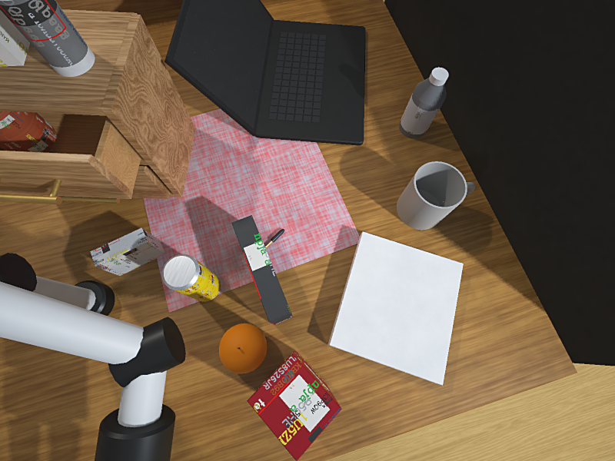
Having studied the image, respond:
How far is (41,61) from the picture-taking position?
16.44 inches

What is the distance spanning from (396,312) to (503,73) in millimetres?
513

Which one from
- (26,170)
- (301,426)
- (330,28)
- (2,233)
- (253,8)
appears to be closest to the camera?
(301,426)

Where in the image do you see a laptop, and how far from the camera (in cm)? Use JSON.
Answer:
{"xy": [274, 70], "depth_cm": 73.2}

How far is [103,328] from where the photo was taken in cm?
30.7

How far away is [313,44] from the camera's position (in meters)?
0.761

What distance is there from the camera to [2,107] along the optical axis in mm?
397

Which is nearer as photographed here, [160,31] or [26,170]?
[26,170]

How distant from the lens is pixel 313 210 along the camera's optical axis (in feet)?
2.054

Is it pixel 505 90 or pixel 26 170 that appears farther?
pixel 505 90

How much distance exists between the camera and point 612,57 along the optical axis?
43.6 centimetres

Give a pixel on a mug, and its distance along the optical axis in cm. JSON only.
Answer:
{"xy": [434, 190], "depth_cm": 62.5}

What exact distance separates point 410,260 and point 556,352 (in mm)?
295

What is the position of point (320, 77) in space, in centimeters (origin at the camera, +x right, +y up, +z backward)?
(3.1, 35.4, -72.6)

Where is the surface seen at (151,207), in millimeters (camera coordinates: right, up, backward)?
(-311, 47, -622)

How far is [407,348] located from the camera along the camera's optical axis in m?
0.512

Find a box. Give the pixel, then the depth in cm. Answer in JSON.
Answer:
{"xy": [295, 404], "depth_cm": 32.8}

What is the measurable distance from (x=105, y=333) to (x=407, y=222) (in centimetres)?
51.1

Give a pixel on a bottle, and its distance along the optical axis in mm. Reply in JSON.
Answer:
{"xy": [424, 104], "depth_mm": 597}

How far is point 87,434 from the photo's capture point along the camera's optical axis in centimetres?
49.1

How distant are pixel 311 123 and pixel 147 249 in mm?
416
